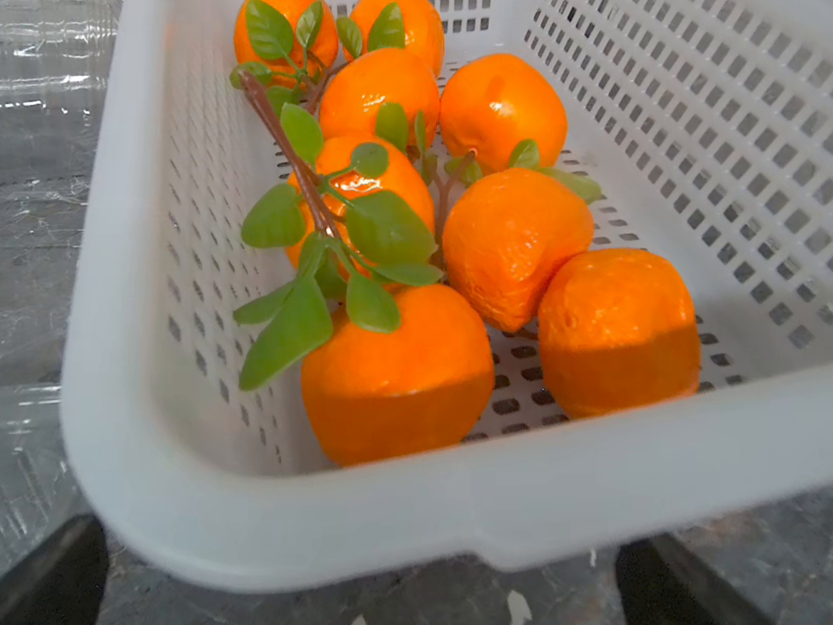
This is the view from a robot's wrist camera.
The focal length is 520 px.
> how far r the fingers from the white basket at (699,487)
2.2 in
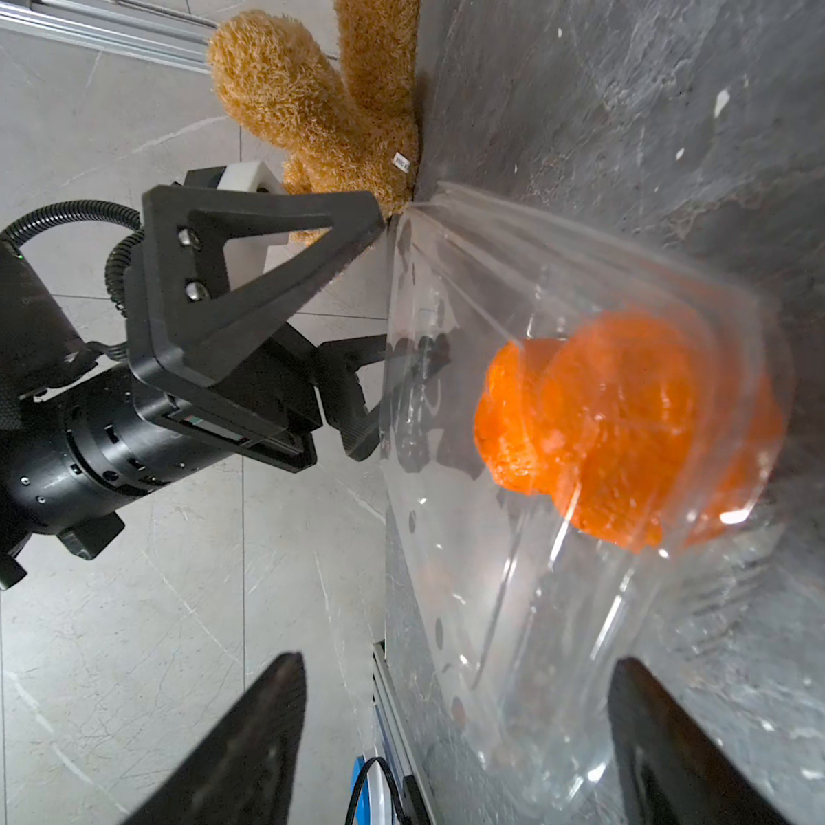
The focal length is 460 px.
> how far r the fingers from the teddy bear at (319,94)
14.1 in
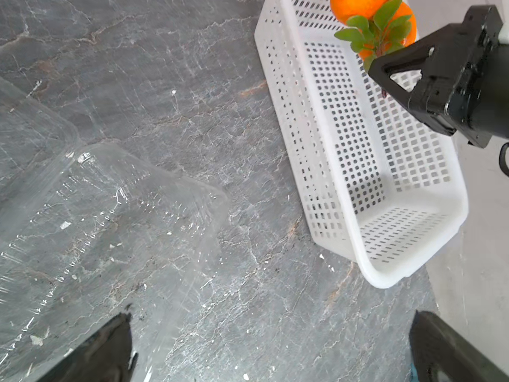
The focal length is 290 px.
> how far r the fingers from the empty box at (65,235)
8.2 in
